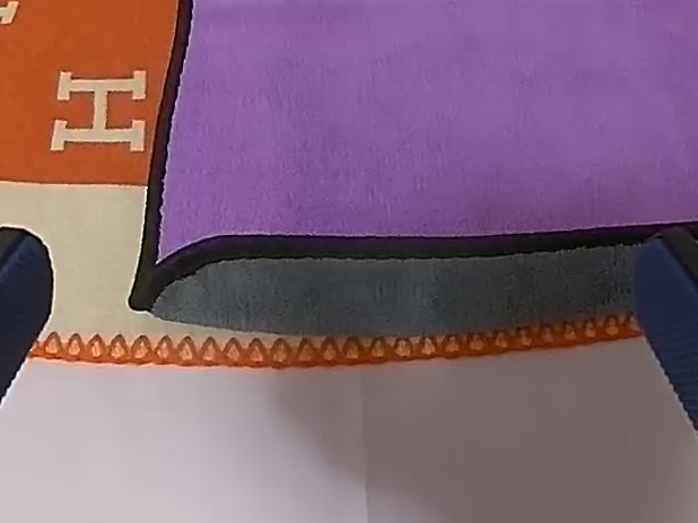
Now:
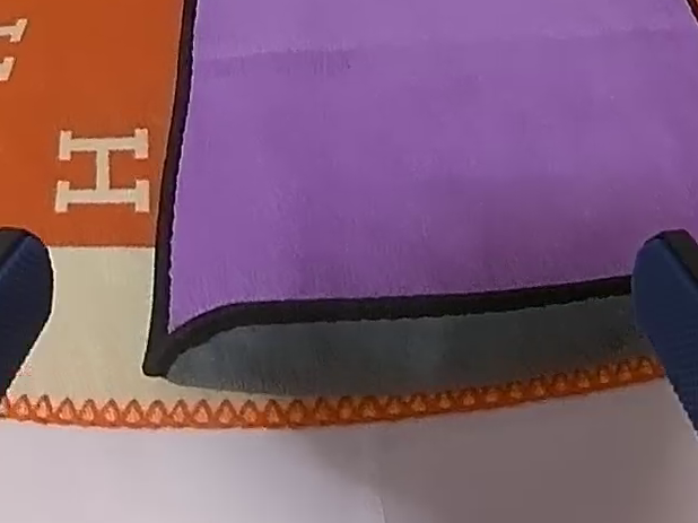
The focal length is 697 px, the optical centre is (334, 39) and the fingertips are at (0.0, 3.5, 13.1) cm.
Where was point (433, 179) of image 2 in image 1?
[430, 130]
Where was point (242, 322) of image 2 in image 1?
[230, 255]
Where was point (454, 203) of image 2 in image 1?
[450, 155]
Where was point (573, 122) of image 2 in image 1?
[571, 82]
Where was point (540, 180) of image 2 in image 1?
[535, 135]
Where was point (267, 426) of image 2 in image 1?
[250, 365]
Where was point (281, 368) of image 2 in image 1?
[267, 306]
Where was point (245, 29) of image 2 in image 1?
out of view
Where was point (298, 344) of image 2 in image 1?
[285, 282]
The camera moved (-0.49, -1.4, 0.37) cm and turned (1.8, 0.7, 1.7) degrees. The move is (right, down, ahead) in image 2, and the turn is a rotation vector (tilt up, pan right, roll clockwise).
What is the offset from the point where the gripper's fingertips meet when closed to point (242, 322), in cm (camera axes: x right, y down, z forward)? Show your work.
In image 1: (230, 255)
Lens distortion: too large to triangulate
Estimated depth ~ 22.6 cm
Right of the camera ~ -3.2 cm
Down from the camera ~ 9.8 cm
From the fingertips = (right, down, depth) - fingertips = (-3.2, 9.8, 22.6) - (0.0, 3.5, 13.1) = (-3.2, 6.3, 9.5) cm
Would closing now pinch that exact spot? no
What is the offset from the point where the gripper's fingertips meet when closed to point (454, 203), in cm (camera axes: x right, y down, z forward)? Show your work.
In image 1: (450, 155)
Lens distortion: too large to triangulate
Estimated depth ~ 29.1 cm
Right of the camera ~ 5.2 cm
Down from the camera ~ 7.1 cm
From the fingertips = (right, down, depth) - fingertips = (5.2, 7.1, 29.1) - (0.0, 3.5, 13.1) = (5.2, 3.6, 16.0) cm
Would closing now pinch that exact spot? no
